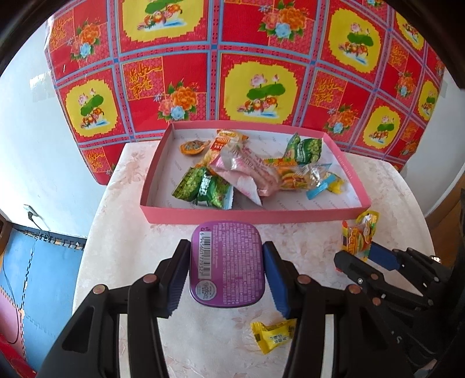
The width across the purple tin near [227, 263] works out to 46 millimetres.
